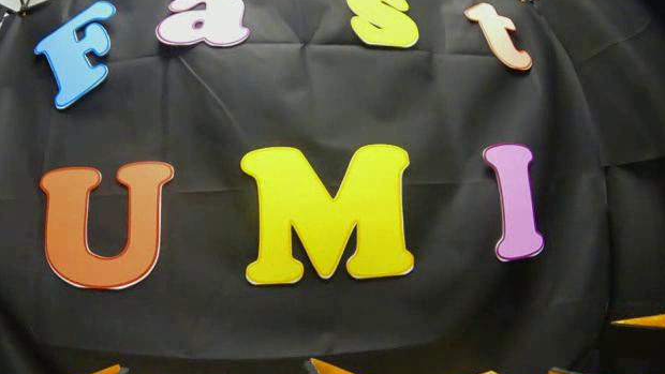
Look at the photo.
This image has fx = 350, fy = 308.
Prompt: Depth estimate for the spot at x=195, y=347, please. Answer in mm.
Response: 535

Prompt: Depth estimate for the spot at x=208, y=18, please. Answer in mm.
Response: 702

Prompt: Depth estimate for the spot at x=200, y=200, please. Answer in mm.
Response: 605

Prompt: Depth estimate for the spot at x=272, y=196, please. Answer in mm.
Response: 632

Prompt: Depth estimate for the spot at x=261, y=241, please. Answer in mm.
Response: 607

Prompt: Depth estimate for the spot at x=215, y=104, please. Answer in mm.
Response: 656

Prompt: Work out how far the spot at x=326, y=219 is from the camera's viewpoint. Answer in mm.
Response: 644

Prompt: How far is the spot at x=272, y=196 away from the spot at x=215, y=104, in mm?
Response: 252

